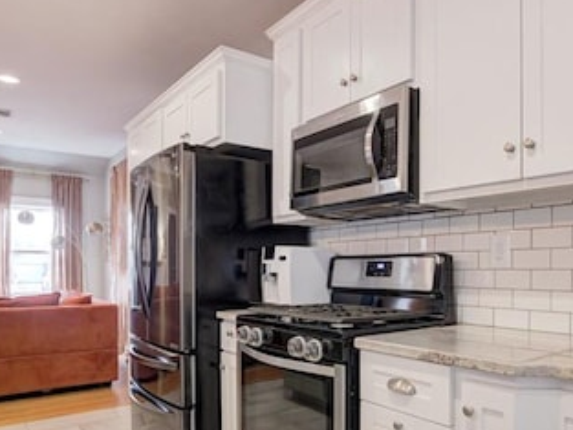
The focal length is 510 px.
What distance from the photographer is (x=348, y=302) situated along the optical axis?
242 cm

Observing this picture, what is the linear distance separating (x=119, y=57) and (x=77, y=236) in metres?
4.13

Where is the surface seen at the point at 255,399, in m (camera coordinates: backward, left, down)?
(-2.11, 0.13, 0.79)

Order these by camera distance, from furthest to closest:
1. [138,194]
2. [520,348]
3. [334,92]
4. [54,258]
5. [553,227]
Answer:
[54,258], [138,194], [334,92], [553,227], [520,348]

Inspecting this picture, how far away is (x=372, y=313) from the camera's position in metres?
2.08

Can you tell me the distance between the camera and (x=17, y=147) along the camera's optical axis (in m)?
7.06

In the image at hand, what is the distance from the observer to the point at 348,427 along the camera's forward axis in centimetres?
161

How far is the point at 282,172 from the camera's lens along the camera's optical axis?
8.73 feet

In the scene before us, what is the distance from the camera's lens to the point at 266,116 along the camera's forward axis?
2.87 m

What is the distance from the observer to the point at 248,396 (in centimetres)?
216

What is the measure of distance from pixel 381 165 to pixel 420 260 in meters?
0.44

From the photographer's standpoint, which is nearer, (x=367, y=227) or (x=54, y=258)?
(x=367, y=227)

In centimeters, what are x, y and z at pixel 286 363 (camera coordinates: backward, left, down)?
(-189, 0, 57)

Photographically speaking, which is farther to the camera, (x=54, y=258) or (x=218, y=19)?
(x=54, y=258)

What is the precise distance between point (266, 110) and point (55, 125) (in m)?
3.84

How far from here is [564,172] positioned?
4.81ft

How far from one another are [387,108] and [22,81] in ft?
11.9

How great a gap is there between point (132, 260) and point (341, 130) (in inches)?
62.4

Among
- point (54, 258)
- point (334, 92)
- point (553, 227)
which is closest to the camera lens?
point (553, 227)

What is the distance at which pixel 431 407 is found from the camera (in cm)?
140

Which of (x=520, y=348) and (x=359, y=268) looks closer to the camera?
(x=520, y=348)

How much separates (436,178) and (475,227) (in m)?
0.37

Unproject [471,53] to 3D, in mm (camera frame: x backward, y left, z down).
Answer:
(-1756, -628, -533)
